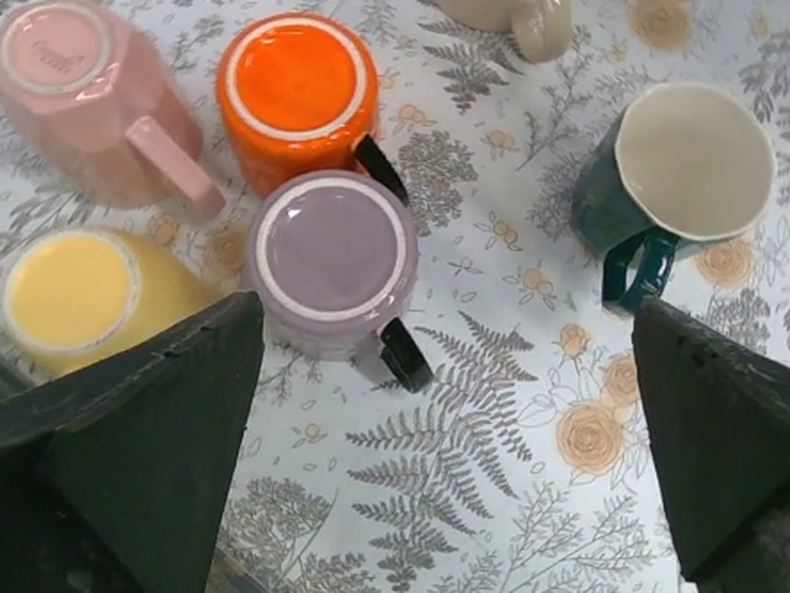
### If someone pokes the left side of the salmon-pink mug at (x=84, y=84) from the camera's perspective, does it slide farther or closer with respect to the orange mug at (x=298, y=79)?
closer

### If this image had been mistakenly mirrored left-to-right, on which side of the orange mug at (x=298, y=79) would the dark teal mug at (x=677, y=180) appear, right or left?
left

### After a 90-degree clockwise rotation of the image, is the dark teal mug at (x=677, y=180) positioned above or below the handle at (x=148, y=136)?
below

